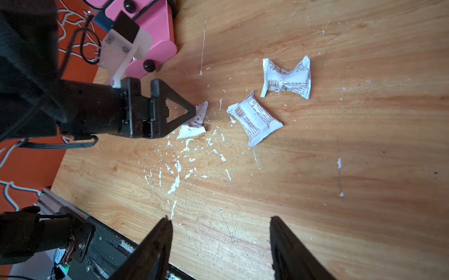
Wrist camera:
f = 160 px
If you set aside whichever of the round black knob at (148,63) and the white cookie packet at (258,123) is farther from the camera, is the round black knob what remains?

No

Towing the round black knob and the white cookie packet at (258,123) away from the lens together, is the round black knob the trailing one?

No

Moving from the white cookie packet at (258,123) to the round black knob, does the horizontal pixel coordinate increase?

No

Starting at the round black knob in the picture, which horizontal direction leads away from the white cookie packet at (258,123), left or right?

Left

